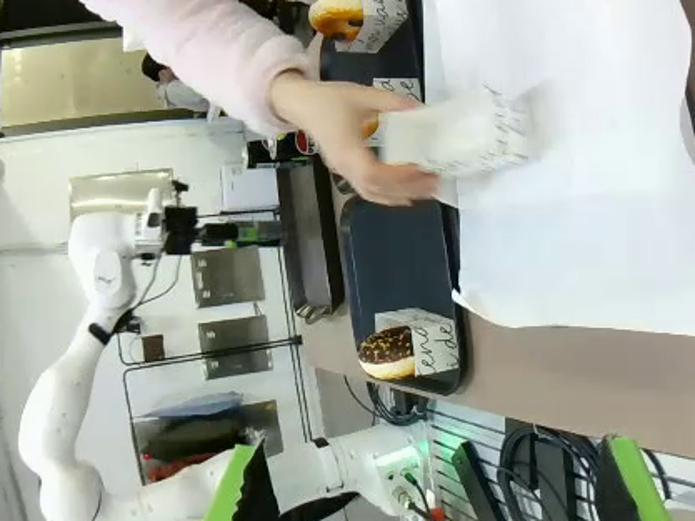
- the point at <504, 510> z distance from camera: 64 cm
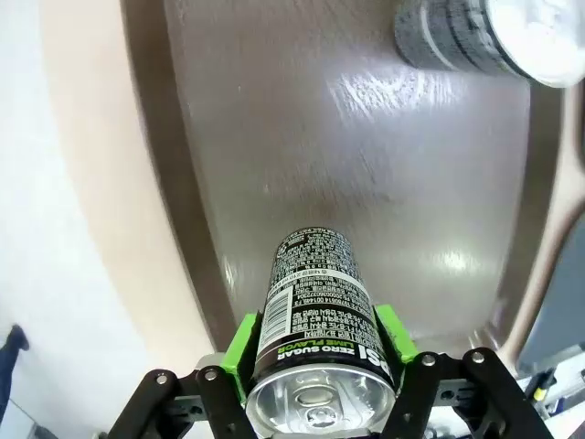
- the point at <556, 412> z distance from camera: 78 cm
